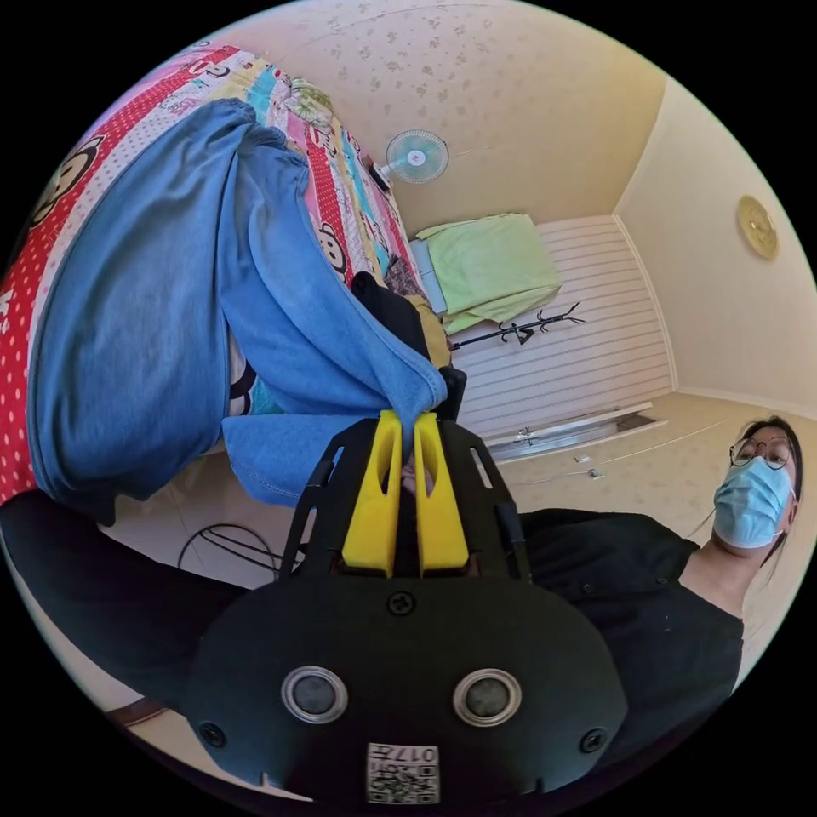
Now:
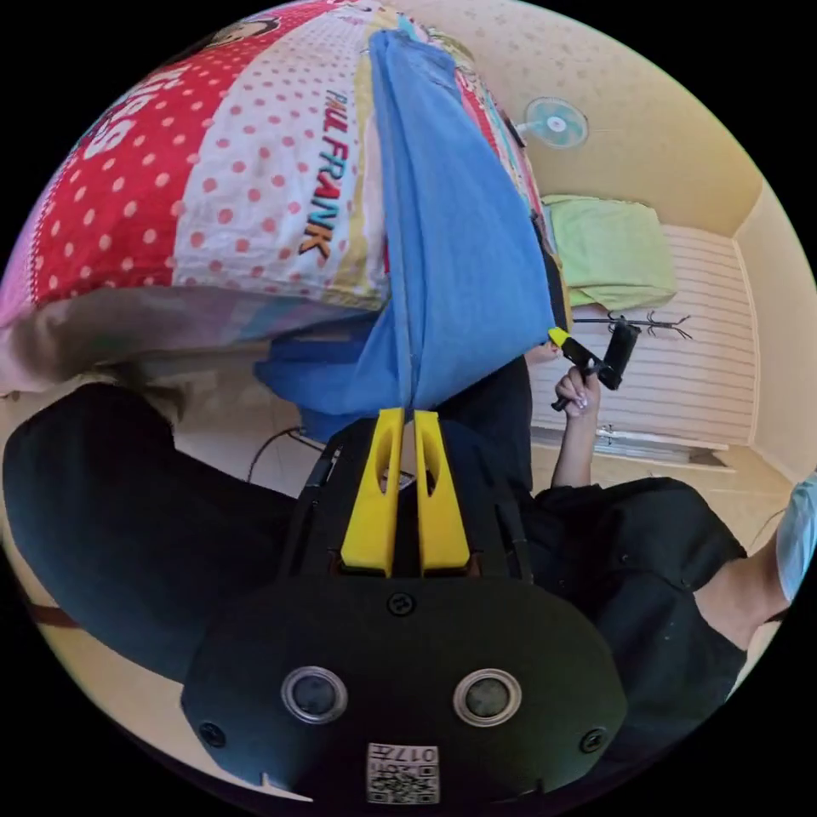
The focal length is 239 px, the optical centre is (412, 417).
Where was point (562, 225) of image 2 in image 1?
[440, 255]
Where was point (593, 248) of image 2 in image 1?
[472, 270]
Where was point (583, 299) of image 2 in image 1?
[471, 320]
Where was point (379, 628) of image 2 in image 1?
on the gripper
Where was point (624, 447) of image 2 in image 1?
[546, 442]
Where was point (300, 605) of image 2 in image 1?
on the gripper
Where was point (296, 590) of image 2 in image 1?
on the gripper
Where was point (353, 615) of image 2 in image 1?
on the gripper
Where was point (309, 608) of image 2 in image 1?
on the gripper
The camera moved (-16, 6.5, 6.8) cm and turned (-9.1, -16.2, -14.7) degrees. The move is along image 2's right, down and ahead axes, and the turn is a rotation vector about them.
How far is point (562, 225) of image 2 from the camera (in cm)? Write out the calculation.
In image 1: (440, 255)
Lens distortion: too large to triangulate
Estimated depth ~ 155.2 cm
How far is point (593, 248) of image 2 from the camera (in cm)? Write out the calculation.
In image 1: (472, 270)
Lens distortion: too large to triangulate
Estimated depth ~ 148.8 cm
